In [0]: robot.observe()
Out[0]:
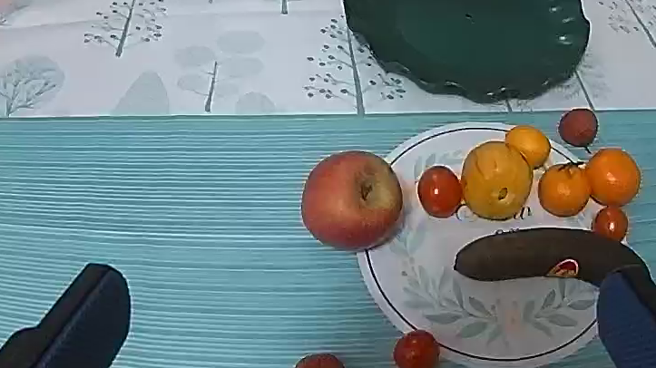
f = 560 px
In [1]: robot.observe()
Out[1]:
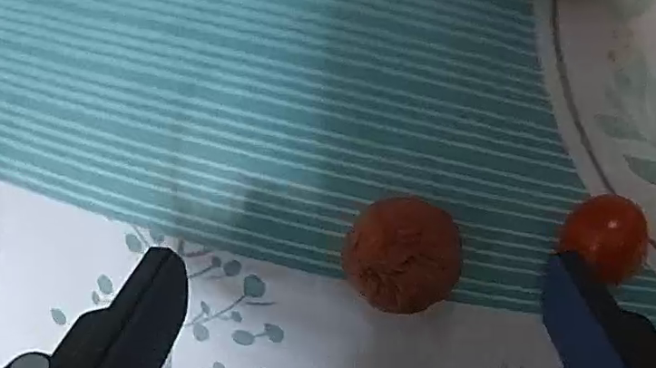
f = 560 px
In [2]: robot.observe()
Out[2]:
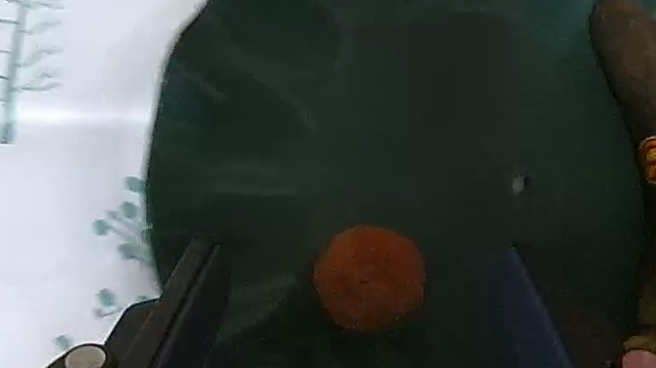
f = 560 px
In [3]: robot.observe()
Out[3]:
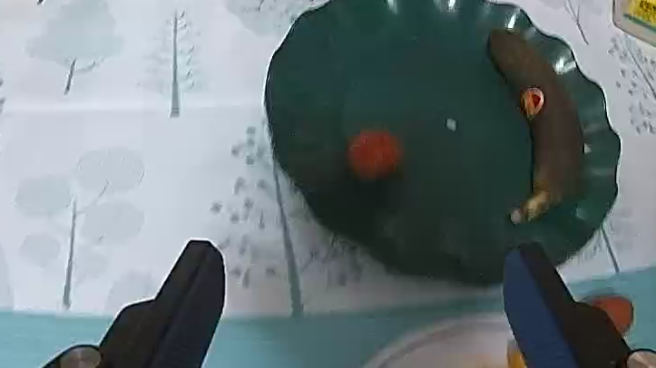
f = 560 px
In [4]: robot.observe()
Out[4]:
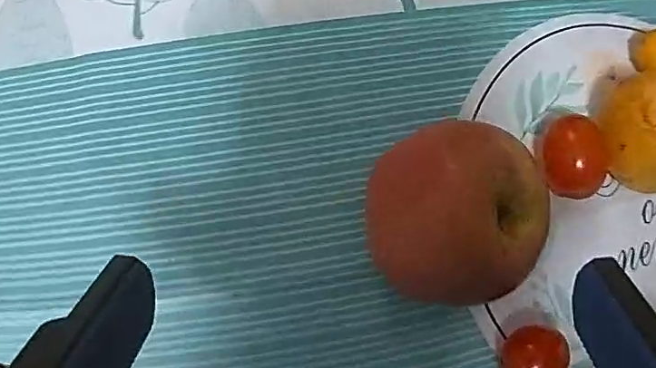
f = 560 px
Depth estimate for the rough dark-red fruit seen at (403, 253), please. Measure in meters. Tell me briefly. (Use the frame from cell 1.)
It's 0.137 meters away.

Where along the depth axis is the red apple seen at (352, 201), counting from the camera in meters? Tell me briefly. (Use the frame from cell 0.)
0.344 meters or so.

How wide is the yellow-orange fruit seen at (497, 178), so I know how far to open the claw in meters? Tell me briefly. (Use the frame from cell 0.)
0.050 meters, roughly.

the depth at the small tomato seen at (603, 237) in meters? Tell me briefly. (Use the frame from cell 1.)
Close to 0.145 meters.

